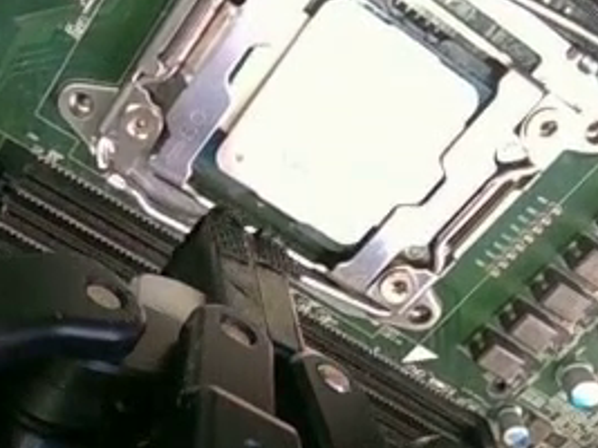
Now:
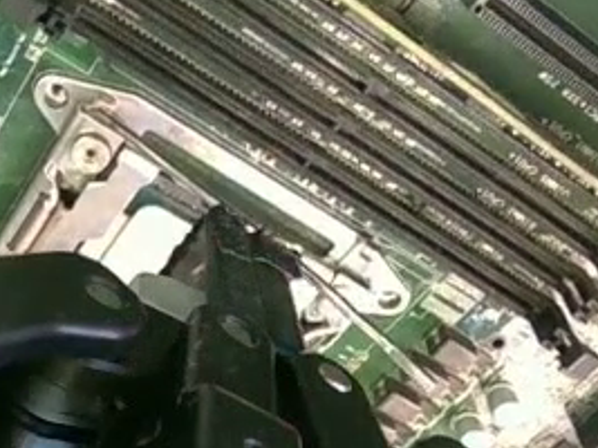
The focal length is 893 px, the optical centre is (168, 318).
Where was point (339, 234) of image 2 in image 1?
[548, 46]
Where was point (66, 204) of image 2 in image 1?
[234, 1]
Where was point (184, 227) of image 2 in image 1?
[376, 27]
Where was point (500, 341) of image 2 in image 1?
out of view
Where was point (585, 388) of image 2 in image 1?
out of view
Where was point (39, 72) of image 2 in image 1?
out of view
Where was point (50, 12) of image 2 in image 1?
out of view
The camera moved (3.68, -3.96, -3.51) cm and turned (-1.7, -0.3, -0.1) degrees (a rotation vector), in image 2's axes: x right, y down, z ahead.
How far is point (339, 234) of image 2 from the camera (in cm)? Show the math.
In image 1: (548, 46)
Lens distortion: small
With the camera's turn undone = (548, 46) rotated by (1.7, 0.3, 0.1) degrees = (558, 17)
Disparity in x = 558 - 339 = 219 px
Pixels from centre = 558 - 168 = 390 px
Depth = (focal length × move right - pixels from centre × move ahead) / disparity = (893 × 3.68 - 390 × (-3.51)) / 219 = (3286.24 - (-1368.9)) / 219 = 4655.14 / 219 = 21.3 cm
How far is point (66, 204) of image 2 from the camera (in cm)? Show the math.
In image 1: (234, 1)
Lens distortion: small
With the camera's turn undone = (234, 1) rotated by (1.7, 0.3, 0.1) degrees = (240, -29)
Disparity in y = -29 - 204 = -233 px
Pixels from centre = -29 - 318 = -347 px
Depth = (focal length × move down - pixels from centre × move ahead) / disparity = (893 × (-3.96) - (-347) × (-3.51)) / (-233) = (-3536.28 - 1217.97) / (-233) = -4754.25 / (-233) = 20.4 cm
